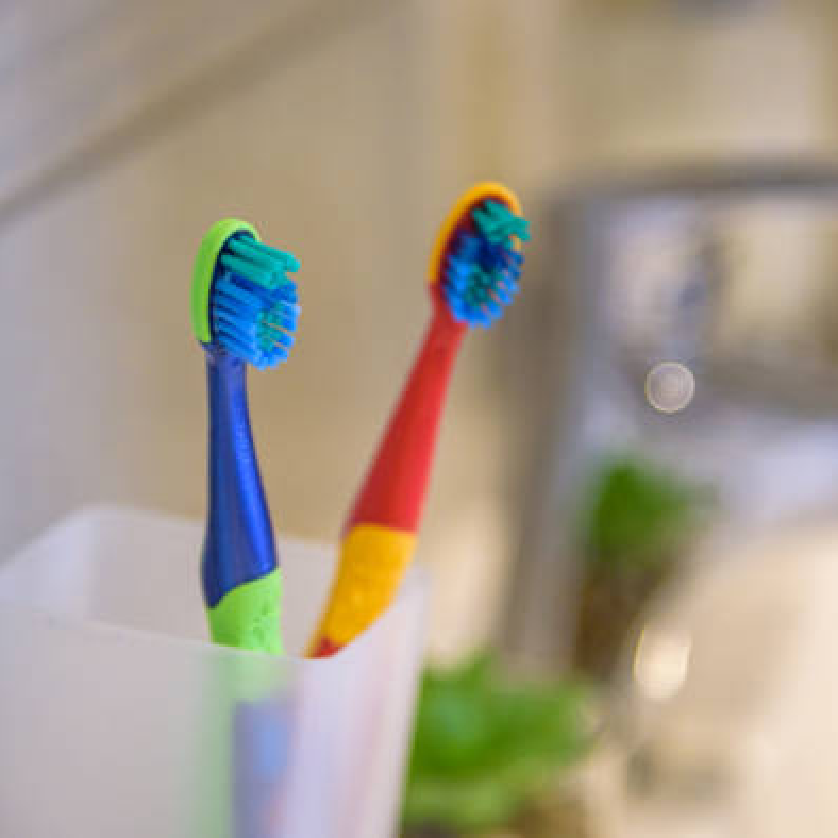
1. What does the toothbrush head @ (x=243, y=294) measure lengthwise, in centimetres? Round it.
2 cm
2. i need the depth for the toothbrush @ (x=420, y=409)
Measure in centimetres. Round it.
30 cm
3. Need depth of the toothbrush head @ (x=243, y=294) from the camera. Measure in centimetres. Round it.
25 cm
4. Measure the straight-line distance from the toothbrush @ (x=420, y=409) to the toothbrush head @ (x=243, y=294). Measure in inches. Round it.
2 in
